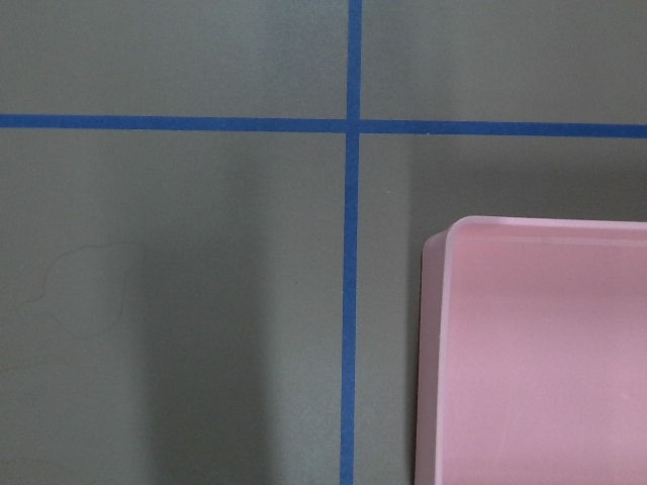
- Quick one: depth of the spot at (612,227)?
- About 24.8 cm
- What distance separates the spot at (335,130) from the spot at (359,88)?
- About 3.7 cm
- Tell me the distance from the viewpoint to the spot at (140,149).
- About 35.0 cm
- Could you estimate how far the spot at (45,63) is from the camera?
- About 35.0 cm
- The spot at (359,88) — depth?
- About 35.1 cm
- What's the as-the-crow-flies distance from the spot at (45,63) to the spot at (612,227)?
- About 39.7 cm
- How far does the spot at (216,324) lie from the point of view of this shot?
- About 35.2 cm
